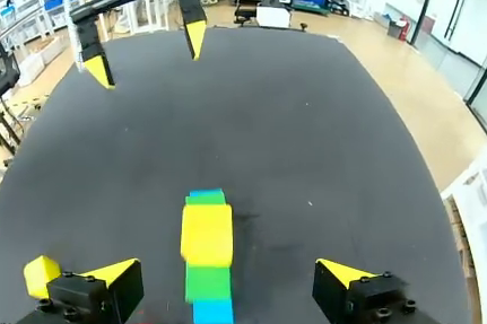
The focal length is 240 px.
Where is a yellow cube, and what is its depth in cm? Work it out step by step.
Location: (205, 221)
Edge pixels: (182, 235), (232, 235)
Apparent span = 232 - 182 = 50 px
True span ≈ 2.9 cm
Distance from the camera = focal length * true span / apparent span = 240 * 2.9 / 50 = 13.9 cm
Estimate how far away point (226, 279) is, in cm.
14.9
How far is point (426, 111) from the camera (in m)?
1.669
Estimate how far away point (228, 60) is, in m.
0.414
